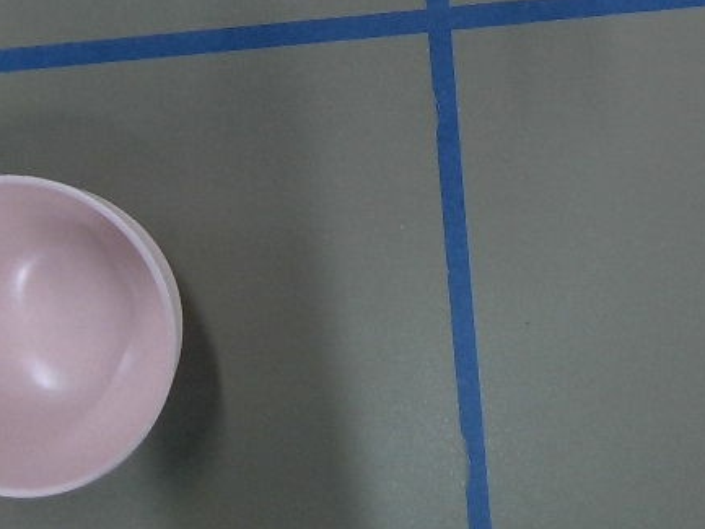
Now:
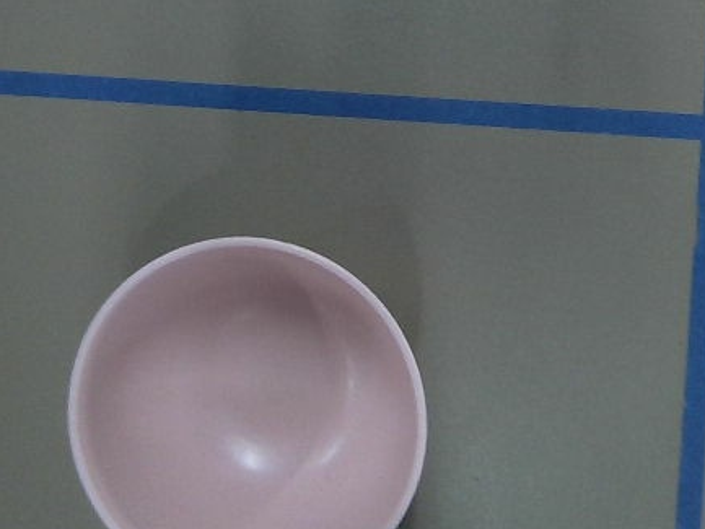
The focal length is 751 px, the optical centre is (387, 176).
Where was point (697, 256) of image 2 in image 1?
[439, 137]
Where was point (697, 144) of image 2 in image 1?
[425, 36]
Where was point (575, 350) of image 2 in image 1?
[344, 239]
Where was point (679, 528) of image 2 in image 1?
[461, 382]
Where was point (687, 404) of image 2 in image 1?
[451, 271]
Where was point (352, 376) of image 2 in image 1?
[147, 294]
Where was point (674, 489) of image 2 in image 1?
[451, 348]
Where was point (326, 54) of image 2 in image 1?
[76, 4]
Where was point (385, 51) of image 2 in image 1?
out of view
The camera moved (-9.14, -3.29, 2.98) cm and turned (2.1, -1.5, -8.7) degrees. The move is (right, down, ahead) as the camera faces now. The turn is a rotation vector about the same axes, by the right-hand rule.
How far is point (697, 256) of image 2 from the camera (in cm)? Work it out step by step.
Match in image 1: (439, 137)
Lens distortion: small
With the camera's turn undone = (439, 137) rotated by (-2.1, 1.5, 8.7) degrees = (462, 174)
Parallax in x = 462 - 697 = -235 px
Pixels from centre = 462 - 387 = 75 px
Depth = (focal length * move right - pixels from centre * move ahead) / parallax = (751 * (-9.14) - 75 * 2.98) / (-235) = (-6864.14 - 223.5) / (-235) = -7087.64 / (-235) = 30.2 cm
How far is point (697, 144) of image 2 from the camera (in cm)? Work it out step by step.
Match in image 1: (425, 36)
Lens distortion: small
With the camera's turn undone = (425, 36) rotated by (-2.1, 1.5, 8.7) degrees = (463, 73)
Parallax in x = 463 - 697 = -234 px
Pixels from centre = 463 - 387 = 76 px
Depth = (focal length * move right - pixels from centre * move ahead) / parallax = (751 * (-9.14) - 76 * 2.98) / (-234) = (-6864.14 - 226.48) / (-234) = -7090.62 / (-234) = 30.3 cm
